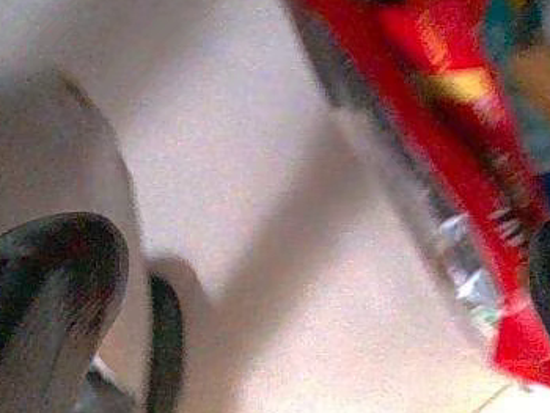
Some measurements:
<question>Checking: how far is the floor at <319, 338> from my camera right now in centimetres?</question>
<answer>58.3</answer>
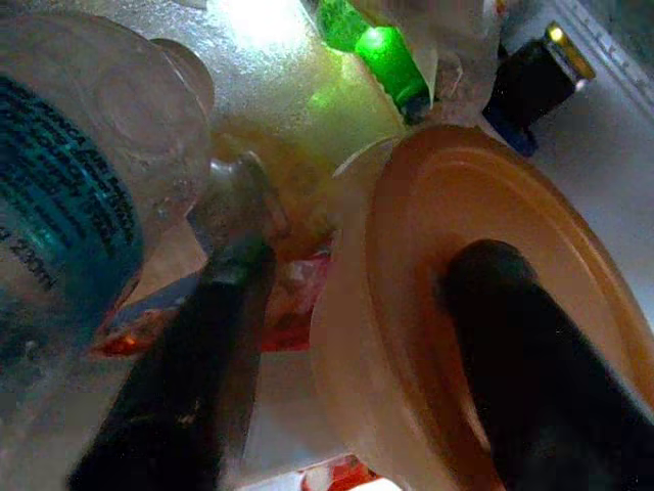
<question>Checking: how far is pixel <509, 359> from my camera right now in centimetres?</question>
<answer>6.8</answer>
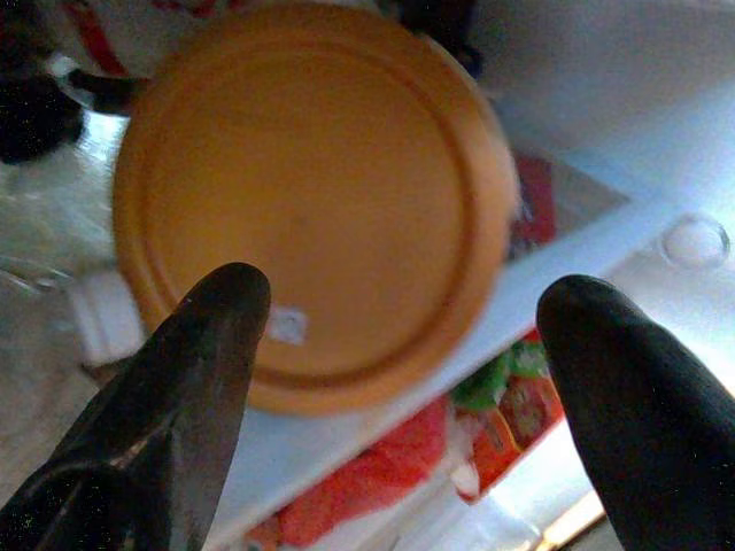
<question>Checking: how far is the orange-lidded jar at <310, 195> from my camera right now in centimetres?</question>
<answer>14.2</answer>
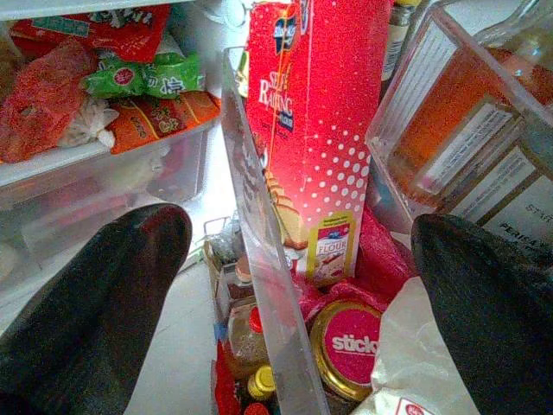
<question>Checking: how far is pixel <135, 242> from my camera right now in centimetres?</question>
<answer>7.0</answer>
